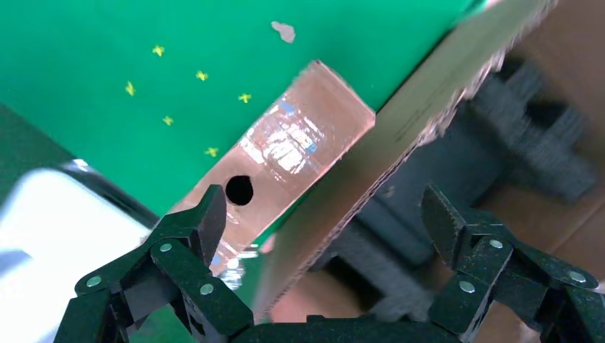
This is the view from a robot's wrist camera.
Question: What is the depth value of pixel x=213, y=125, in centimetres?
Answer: around 41.8 centimeters

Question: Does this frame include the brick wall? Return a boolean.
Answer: false

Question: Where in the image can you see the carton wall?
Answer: x=399, y=136

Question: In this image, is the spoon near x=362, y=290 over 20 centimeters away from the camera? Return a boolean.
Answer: not in the image

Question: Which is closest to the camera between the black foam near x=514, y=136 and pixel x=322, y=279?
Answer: the black foam near x=514, y=136

